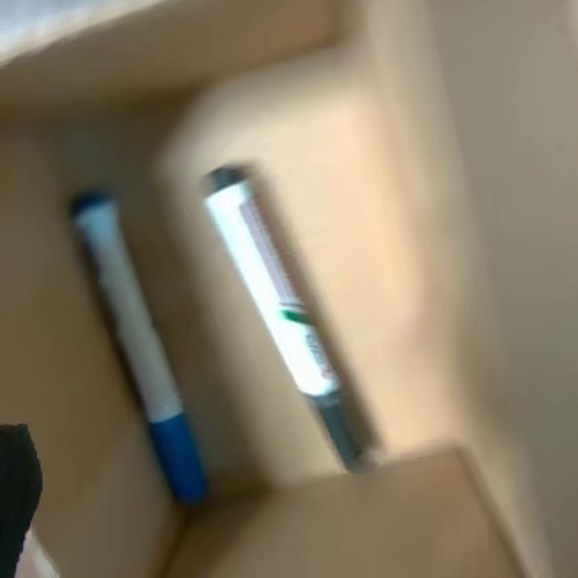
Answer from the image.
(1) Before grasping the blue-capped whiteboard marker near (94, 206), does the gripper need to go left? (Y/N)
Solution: Y
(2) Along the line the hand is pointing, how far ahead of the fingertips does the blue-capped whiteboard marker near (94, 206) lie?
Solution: 14 cm
